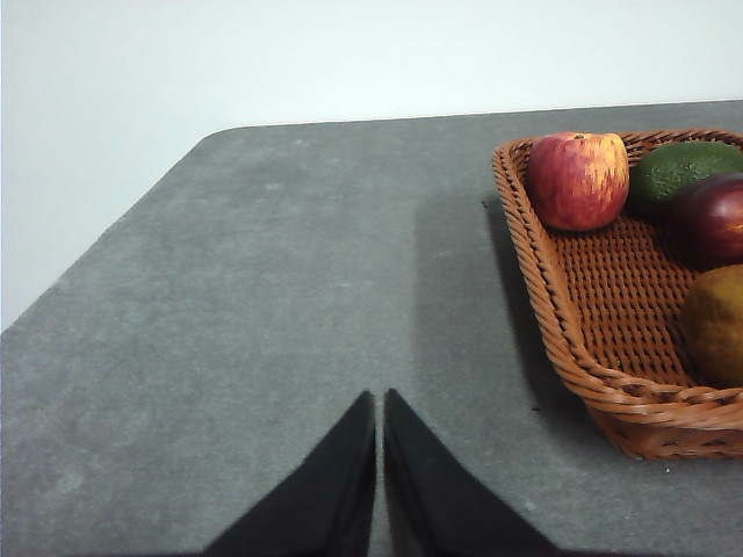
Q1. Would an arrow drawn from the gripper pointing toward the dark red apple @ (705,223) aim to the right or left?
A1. right

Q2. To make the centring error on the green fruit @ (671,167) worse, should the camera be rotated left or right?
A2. left

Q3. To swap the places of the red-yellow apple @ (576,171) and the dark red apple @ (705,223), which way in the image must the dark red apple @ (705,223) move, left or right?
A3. left

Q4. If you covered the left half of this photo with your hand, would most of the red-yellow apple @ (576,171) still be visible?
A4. yes

